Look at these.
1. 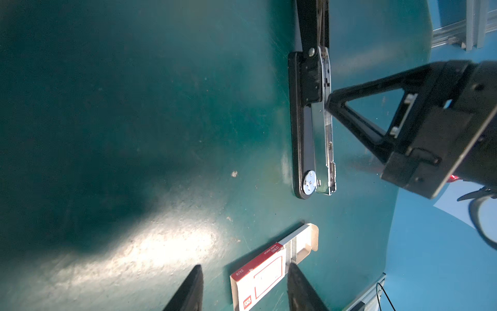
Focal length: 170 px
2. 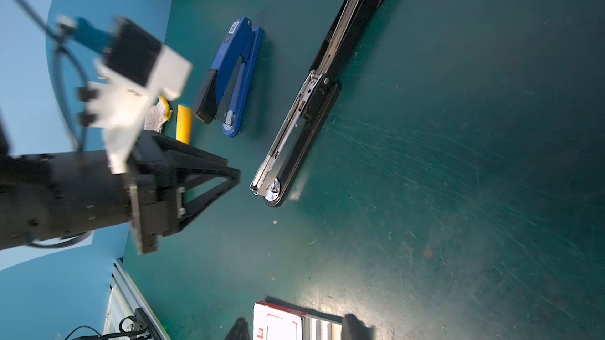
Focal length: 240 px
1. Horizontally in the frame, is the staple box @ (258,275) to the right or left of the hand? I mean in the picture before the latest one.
right
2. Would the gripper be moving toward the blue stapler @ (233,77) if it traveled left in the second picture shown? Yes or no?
yes
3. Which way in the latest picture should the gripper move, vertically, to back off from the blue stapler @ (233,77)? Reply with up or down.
down
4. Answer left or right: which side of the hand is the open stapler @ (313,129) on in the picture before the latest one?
right
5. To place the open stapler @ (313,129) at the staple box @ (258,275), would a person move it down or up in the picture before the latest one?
down
